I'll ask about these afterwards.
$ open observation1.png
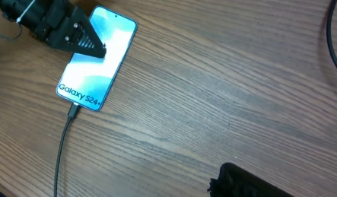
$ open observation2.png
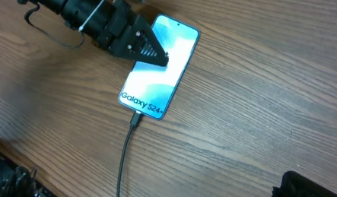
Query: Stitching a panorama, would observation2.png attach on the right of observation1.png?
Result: No.
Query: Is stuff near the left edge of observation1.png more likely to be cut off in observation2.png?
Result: No.
